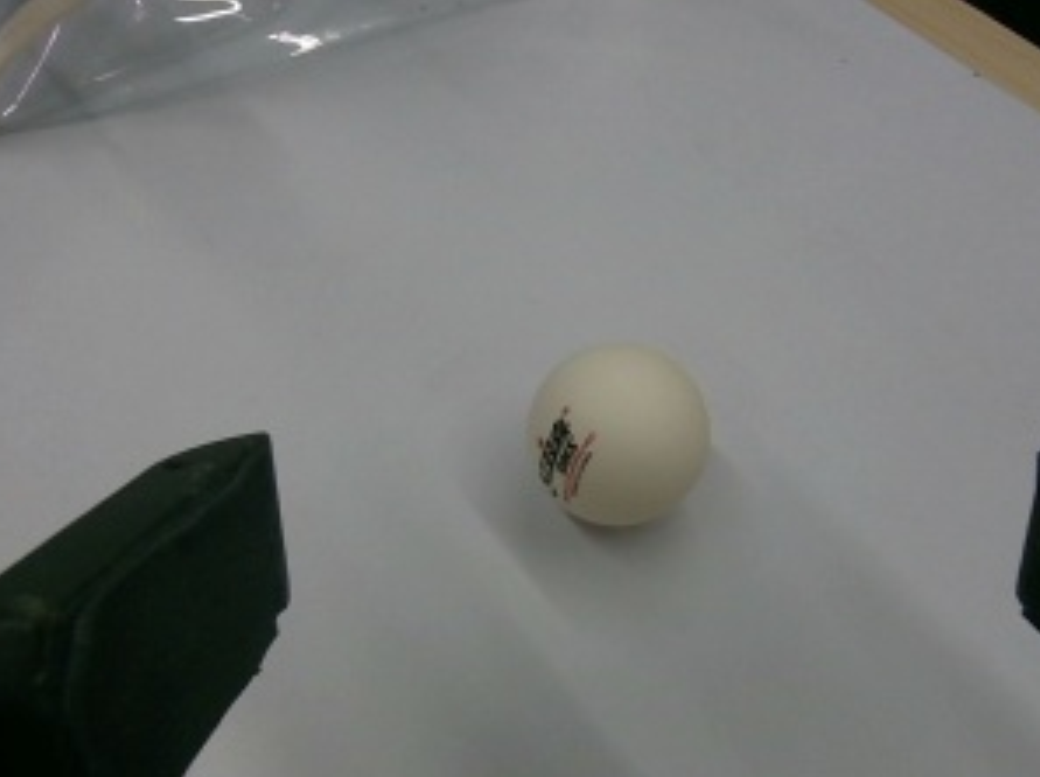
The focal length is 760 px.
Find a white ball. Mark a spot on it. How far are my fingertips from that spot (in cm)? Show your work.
Where the fingertips would meet: at (647, 460), depth: about 11.2 cm
White ball: at (618, 425), depth: about 15.0 cm
Ahead = object depth - fingertip depth = 15.0 - 11.2 = 3.8 cm
Right of the fingertips: about -0.3 cm
Down from the fingertips: about -0.5 cm
Distance = sqrt(ahead^2 + right^2 + down^2) = sqrt(3.8^2 + (-0.3)^2 + (-0.5)^2) = 3.8 cm
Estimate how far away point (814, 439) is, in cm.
20.0
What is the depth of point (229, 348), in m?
0.189
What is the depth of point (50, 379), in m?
0.177
